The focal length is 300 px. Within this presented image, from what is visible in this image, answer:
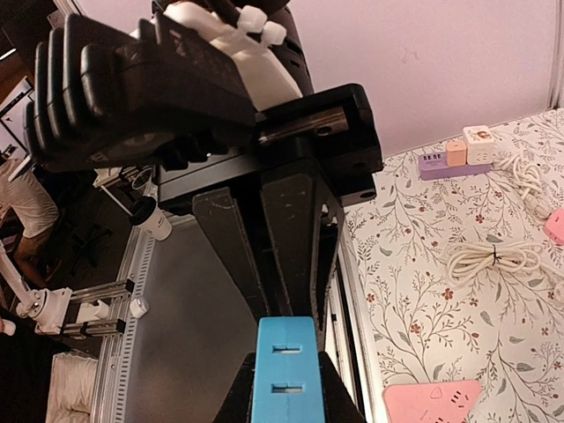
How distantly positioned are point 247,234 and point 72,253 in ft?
10.20

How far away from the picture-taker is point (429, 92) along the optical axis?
59.9cm

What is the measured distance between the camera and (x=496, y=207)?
471 millimetres

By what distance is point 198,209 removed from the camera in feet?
0.39

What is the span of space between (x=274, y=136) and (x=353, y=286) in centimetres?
42.8

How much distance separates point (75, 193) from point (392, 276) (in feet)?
10.59

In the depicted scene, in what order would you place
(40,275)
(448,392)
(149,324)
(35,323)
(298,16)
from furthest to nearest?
(40,275) > (35,323) > (149,324) > (298,16) > (448,392)

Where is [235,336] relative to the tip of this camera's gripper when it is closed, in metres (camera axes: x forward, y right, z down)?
(0.415, -0.088, 0.176)

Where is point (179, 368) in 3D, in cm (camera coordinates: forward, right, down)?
(49.8, -19.9, 30.4)

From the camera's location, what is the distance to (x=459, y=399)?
0.945 ft

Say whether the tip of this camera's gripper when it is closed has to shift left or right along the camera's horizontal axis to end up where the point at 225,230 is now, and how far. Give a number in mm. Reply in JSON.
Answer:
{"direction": "left", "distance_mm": 24}

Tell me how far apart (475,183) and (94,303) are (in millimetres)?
963

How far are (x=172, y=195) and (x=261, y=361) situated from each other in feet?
0.27

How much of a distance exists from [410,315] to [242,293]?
1.301ft

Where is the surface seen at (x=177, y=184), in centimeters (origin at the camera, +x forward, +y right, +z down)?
(12.5, -4.6, -1.1)

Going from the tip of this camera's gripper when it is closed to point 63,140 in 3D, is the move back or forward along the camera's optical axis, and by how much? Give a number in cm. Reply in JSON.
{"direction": "back", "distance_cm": 4.9}

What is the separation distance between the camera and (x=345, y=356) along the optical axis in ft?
1.38

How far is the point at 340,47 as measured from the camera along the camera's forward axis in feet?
1.72

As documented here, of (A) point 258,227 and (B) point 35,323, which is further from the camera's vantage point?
(B) point 35,323

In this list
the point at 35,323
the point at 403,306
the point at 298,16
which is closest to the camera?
the point at 403,306

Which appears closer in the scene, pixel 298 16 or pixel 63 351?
pixel 298 16

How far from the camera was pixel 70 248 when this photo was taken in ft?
8.11

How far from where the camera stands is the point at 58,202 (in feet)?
7.62

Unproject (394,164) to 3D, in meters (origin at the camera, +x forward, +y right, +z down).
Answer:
(0.637, 0.248, -0.101)

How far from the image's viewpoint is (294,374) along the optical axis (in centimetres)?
6.7

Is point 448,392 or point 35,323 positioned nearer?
point 448,392

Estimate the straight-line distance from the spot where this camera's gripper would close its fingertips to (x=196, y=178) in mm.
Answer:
81
